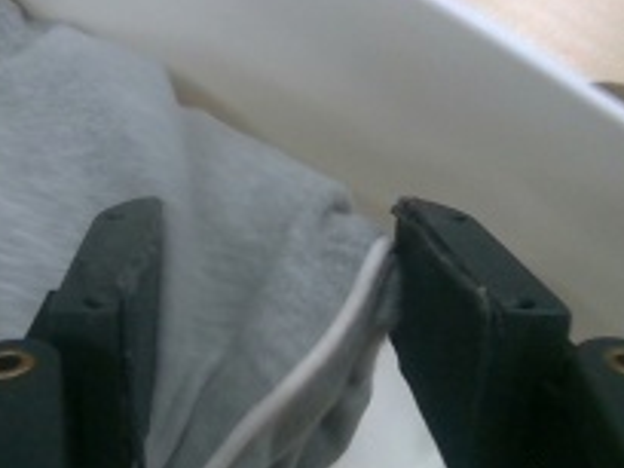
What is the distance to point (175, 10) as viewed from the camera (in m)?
0.173

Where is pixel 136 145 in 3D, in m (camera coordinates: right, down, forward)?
(-0.044, -0.022, 0.161)

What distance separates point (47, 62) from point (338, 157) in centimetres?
8.5

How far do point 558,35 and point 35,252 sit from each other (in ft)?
0.711

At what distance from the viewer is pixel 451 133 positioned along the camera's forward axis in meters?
0.156

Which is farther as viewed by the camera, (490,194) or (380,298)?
(490,194)

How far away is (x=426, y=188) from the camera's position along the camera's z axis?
17.1 cm

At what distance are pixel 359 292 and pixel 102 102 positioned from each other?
0.331ft

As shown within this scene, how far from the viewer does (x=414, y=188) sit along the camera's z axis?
0.173 m

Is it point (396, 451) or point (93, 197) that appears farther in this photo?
point (396, 451)

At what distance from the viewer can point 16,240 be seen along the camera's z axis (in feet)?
0.509

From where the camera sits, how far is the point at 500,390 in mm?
76

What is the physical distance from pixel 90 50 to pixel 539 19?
0.181 m

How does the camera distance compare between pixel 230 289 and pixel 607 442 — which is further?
pixel 230 289

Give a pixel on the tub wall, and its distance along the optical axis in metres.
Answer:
(487, 35), 0.134 metres

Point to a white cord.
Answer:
(273, 405)

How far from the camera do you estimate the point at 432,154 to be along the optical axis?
0.532ft

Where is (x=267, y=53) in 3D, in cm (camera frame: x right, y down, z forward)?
(-1.2, -4.6, 16.8)

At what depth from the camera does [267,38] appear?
164 millimetres
